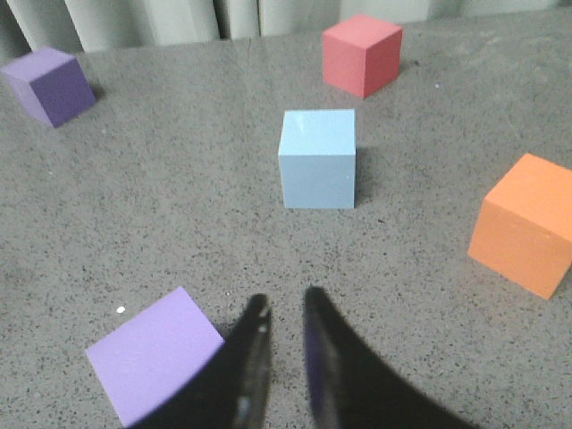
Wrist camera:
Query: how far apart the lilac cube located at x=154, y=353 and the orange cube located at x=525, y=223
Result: Around 23.3 centimetres
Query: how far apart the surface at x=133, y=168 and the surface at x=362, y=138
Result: Around 22.9 centimetres
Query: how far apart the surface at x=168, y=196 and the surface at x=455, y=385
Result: Around 27.7 centimetres
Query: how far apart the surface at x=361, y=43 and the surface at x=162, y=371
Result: Around 36.6 centimetres
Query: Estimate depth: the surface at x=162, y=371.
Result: Around 22.8 centimetres
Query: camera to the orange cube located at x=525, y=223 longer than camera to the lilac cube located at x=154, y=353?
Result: Yes
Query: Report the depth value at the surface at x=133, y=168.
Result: Around 43.8 centimetres
